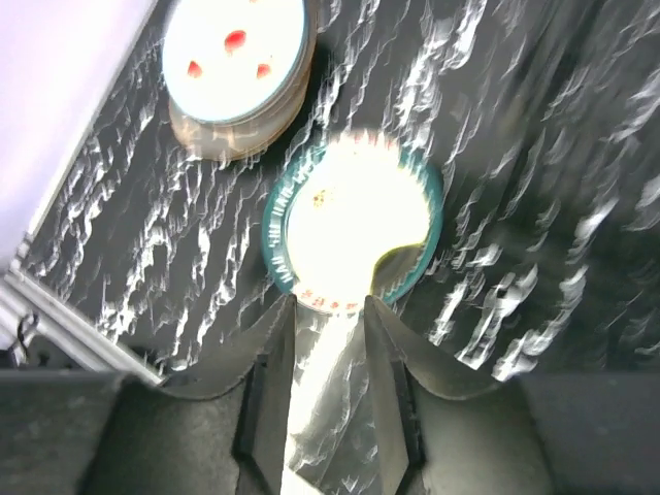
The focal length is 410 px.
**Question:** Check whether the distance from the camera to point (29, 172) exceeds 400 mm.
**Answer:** yes

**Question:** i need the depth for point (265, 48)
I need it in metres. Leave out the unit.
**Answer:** 0.493

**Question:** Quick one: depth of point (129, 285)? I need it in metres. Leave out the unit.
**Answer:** 0.558

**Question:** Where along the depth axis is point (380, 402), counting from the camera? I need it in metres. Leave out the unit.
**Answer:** 0.109

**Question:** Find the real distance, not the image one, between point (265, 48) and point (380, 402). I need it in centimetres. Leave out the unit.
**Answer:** 49.1

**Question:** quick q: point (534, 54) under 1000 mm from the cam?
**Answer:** yes

